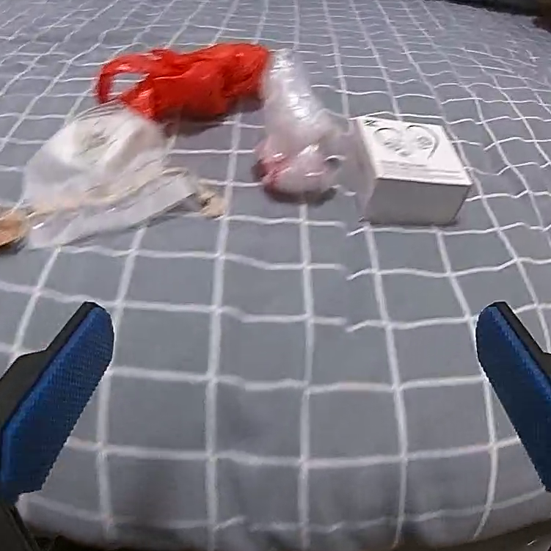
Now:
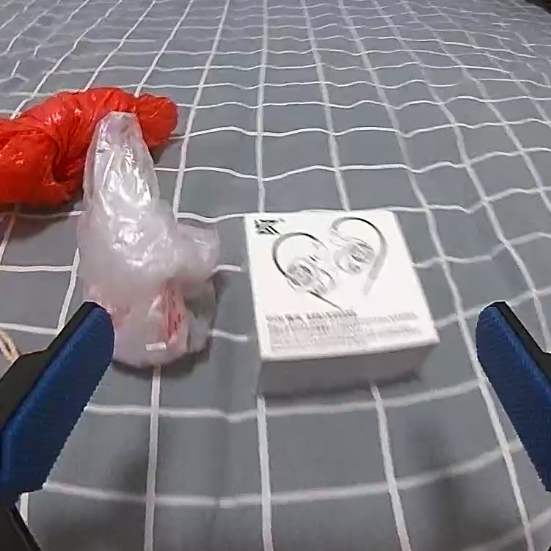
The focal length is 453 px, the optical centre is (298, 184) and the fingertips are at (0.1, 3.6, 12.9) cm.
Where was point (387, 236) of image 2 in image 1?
[438, 136]
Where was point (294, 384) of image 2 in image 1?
[388, 208]
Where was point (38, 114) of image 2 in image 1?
[209, 52]
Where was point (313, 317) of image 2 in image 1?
[402, 164]
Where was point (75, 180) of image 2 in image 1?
[233, 98]
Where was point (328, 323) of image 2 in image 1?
[410, 168]
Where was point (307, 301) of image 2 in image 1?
[397, 157]
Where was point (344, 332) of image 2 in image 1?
[419, 173]
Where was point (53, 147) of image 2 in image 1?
[224, 72]
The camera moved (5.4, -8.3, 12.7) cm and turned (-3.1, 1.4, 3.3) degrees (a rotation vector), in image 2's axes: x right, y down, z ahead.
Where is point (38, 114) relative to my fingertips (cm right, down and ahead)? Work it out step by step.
Match in image 1: (209, 52)
Lens distortion: too large to triangulate
Depth ~ 21.2 cm
Right of the camera ~ -13.9 cm
Down from the camera ~ -3.8 cm
From the fingertips = (right, down, depth) - fingertips = (-13.9, -3.8, 21.2) - (0.1, 3.6, 12.9) = (-14.0, -7.4, 8.3) cm
Between the fingers? no
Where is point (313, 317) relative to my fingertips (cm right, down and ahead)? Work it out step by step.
Match in image 1: (402, 164)
Lens distortion: small
Without the rotation = (402, 164) rotated by (3.1, -1.4, -3.3) degrees = (389, 134)
Parallax in y = 134 - 317 = -183 px
Pixels from centre = 134 - 184 = -50 px
Depth = (focal length * move down - pixels from centre * move ahead) / parallax = (453 * (-8.3) - (-50) * 12.7) / (-183) = (-3759.9 - (-635)) / (-183) = -3124.9 / (-183) = 17.1 cm
Right of the camera = (x - centre x) * depth / focal length = (313 - 298) * 17.1 / 453 = 0.6 cm
Down from the camera = (y - centre y) * depth / focal length = (317 - 184) * 17.1 / 453 = 5.0 cm
From the fingertips = (right, down, depth) - fingertips = (0.6, 5.0, 17.1) - (0.1, 3.6, 12.9) = (0.5, 1.4, 4.2) cm
Between the fingers? no
